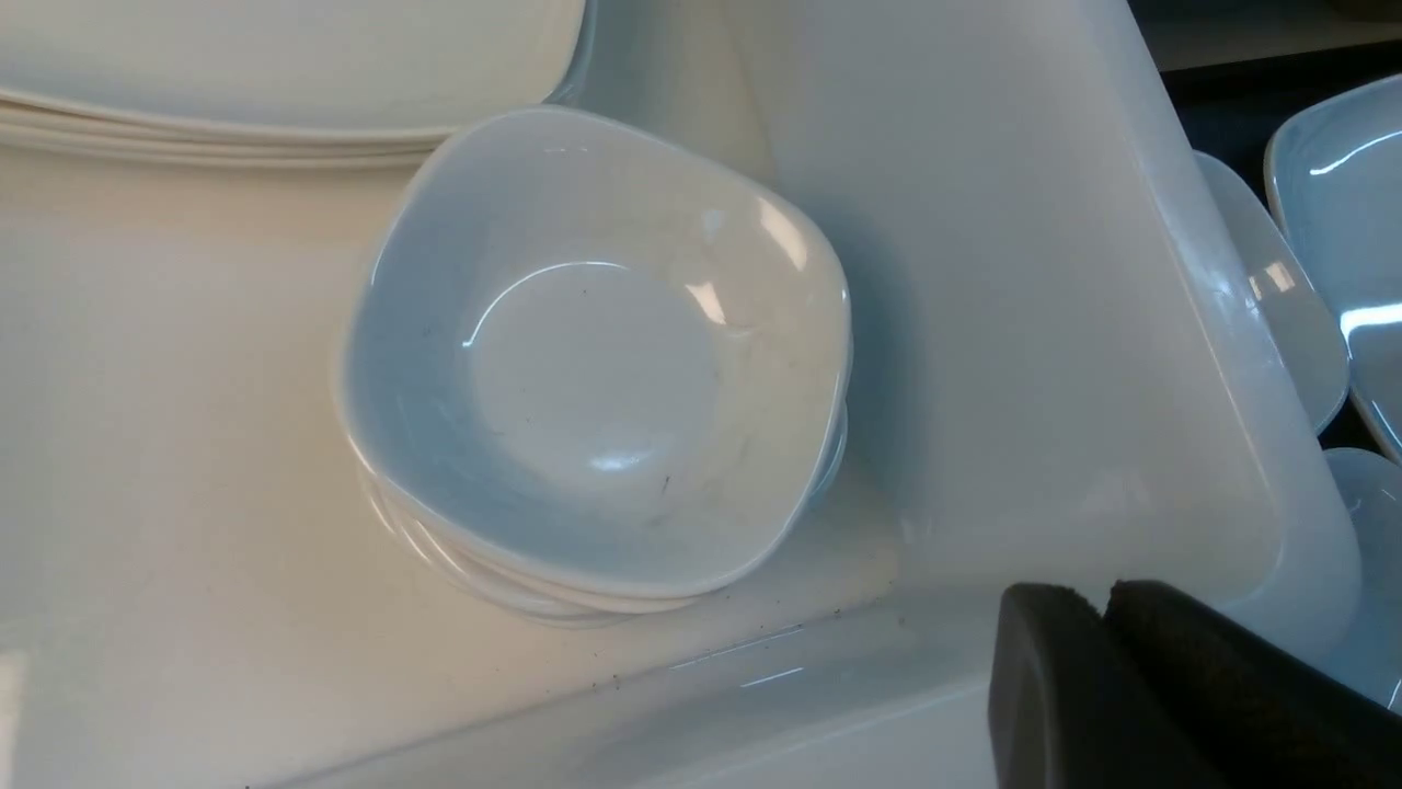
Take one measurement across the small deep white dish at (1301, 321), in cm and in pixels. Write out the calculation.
True span ≈ 10.2 cm
Edges: (1231, 170), (1339, 407)
Apparent span = √((1339 − 1231)² + (407 − 170)²) = 260 px
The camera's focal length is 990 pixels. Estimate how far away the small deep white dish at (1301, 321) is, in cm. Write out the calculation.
Depth = focal length × true span ÷ apparent span = 990 × 10.2 ÷ 260 = 38.8 cm
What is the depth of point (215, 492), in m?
0.29
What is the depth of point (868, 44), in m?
0.30
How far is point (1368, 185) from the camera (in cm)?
44.3
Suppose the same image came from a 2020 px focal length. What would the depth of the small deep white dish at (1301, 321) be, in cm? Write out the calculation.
Depth = focal length × true span ÷ apparent span = 2020 × 10.2 ÷ 260 = 79.2 cm
